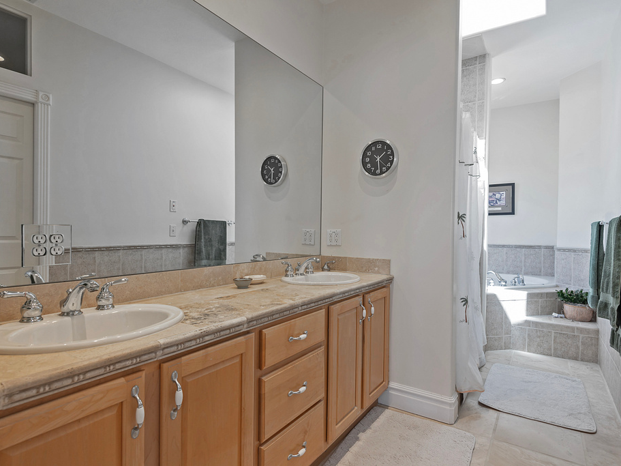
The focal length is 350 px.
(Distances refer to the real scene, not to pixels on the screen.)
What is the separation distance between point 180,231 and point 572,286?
402 centimetres

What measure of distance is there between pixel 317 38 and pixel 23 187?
7.02ft

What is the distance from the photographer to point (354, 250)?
7.99 feet

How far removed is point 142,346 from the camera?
0.87m

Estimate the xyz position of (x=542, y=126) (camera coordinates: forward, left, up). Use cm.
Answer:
(447, -306, 140)

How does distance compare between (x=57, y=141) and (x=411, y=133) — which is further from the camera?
(x=411, y=133)

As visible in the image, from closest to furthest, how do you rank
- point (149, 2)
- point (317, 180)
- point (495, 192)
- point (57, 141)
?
1. point (57, 141)
2. point (149, 2)
3. point (317, 180)
4. point (495, 192)

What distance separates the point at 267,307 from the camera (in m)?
1.33

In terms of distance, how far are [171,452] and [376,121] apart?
6.89 ft

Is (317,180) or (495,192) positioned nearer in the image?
(317,180)

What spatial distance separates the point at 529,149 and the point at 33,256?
5241 millimetres

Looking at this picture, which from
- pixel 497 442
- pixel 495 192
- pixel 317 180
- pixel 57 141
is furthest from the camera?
pixel 495 192

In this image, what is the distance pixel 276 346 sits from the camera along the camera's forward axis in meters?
1.31

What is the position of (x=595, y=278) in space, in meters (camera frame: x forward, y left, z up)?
(2.33, -1.96, -0.31)

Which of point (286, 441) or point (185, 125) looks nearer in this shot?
point (286, 441)

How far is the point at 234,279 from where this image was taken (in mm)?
1788

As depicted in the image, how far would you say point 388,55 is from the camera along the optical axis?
2.29m

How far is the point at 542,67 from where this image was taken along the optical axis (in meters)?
3.60

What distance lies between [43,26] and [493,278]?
4.63m

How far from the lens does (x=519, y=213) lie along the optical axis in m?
4.61

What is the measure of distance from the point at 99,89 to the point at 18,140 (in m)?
0.34

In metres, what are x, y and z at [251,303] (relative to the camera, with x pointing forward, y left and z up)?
(1.40, 0.23, -0.28)

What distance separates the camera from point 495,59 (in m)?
3.48
